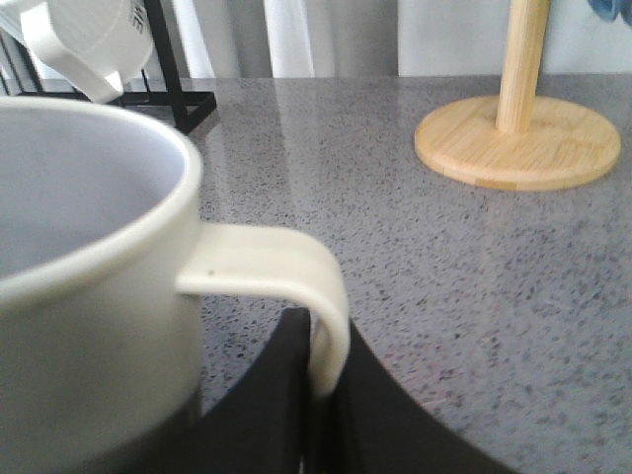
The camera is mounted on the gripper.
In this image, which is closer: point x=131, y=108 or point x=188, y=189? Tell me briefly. Should be point x=188, y=189.
